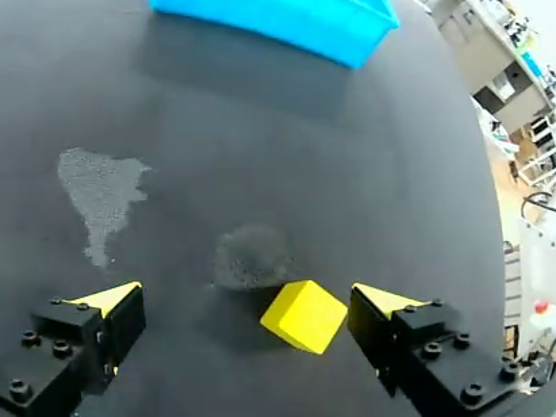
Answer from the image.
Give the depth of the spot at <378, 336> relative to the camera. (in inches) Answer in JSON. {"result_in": 3.4}
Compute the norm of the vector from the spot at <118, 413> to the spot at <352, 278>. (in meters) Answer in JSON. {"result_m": 0.170}
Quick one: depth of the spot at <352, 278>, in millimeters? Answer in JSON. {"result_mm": 187}
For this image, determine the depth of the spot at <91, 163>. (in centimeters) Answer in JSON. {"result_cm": 14.5}
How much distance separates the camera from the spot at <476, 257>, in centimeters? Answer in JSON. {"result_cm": 25.2}
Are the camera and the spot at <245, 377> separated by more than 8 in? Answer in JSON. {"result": false}
